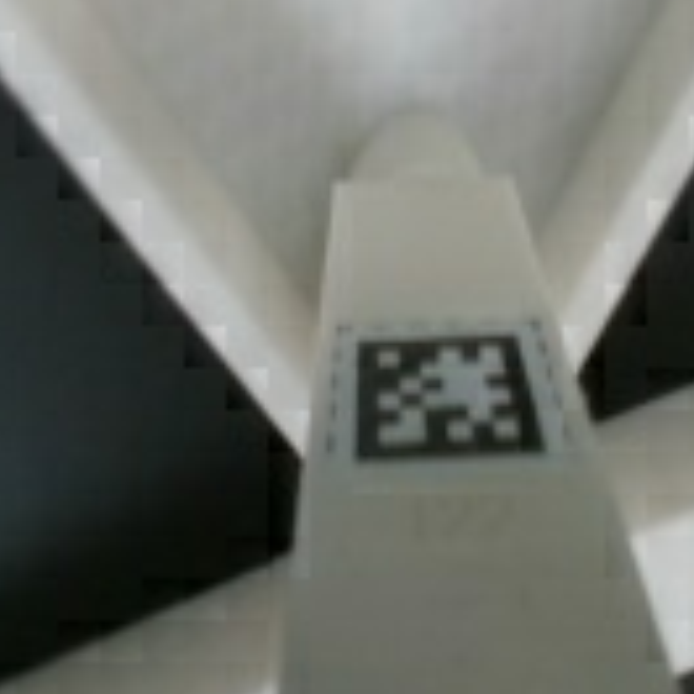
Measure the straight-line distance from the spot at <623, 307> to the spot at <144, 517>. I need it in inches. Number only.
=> 4.3
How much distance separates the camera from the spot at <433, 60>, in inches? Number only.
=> 6.4
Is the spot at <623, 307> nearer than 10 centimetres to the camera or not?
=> No
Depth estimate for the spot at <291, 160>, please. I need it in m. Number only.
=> 0.167
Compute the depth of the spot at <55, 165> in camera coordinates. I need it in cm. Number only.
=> 17.1
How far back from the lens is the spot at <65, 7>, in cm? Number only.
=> 15.3
